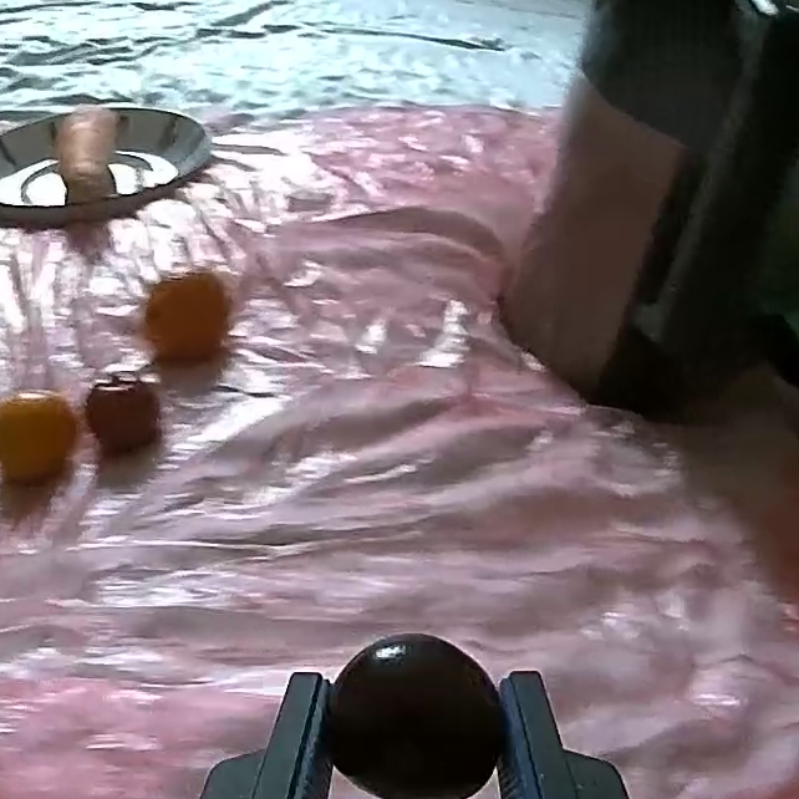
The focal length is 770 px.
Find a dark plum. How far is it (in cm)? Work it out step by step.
Location: (413, 718)
Opposite edges: (325, 720), (504, 720)
Span in the image = 504 - 325 = 179 px
Physical span: about 2.5 cm
Distance from the camera = focal length * physical span / span in the image = 770 * 2.5 / 179 = 10.8 cm
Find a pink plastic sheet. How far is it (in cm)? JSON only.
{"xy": [218, 556], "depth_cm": 25.2}
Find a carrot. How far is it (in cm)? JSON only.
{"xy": [87, 158], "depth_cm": 41.6}
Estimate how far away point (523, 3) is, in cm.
110.9
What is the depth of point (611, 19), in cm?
26.5
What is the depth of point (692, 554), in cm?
27.7
